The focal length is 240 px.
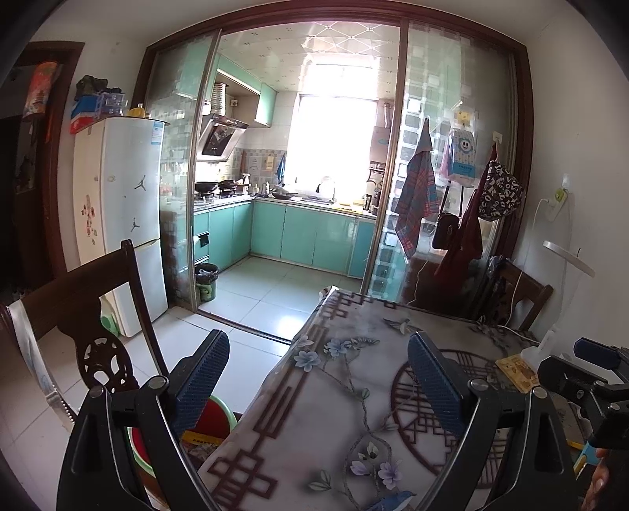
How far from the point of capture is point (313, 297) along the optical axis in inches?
92.67

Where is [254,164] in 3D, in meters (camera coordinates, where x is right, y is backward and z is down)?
(-0.883, -3.257, -1.485)

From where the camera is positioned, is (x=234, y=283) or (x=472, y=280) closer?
(x=472, y=280)

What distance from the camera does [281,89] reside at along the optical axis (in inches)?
105.90

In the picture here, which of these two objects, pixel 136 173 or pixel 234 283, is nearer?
pixel 136 173

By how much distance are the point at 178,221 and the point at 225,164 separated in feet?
5.448

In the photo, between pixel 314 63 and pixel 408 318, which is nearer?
pixel 408 318

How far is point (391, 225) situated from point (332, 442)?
1.103 metres

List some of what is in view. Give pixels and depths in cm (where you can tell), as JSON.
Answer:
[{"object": "dark carved wooden chair", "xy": [91, 315]}, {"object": "white fridge", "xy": [126, 220], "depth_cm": 115.4}, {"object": "small dark waste bin", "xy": [206, 281], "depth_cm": 191.1}]

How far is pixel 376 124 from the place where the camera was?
254.7 centimetres

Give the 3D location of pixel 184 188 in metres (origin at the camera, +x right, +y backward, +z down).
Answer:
(-0.925, -1.482, -0.550)

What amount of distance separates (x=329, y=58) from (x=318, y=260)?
2.343 metres

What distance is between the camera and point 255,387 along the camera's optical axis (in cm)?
124.3

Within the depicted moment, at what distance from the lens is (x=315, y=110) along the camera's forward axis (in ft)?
9.237

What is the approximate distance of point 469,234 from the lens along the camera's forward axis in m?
0.984

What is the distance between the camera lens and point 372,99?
254.5 centimetres

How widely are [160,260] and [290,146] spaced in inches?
91.96

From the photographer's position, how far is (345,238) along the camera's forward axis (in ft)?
8.962
